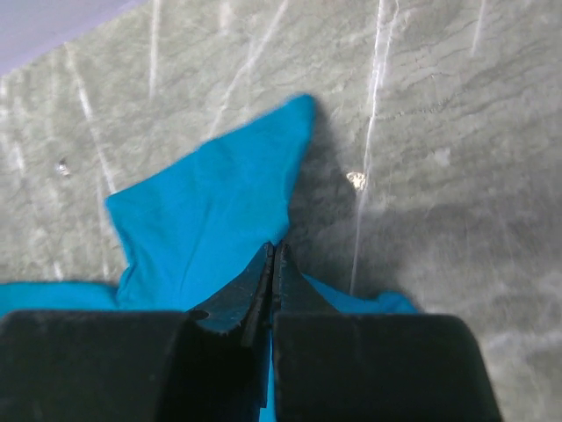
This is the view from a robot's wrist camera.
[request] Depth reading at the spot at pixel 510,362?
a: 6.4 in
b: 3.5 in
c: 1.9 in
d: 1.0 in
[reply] a
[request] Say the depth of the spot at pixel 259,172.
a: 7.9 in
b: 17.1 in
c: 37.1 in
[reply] a
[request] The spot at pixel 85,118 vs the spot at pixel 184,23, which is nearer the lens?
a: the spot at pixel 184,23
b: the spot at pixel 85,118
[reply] a
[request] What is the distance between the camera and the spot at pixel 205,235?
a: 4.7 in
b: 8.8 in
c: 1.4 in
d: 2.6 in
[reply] b
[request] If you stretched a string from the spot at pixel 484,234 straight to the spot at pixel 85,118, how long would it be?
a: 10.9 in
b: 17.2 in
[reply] a
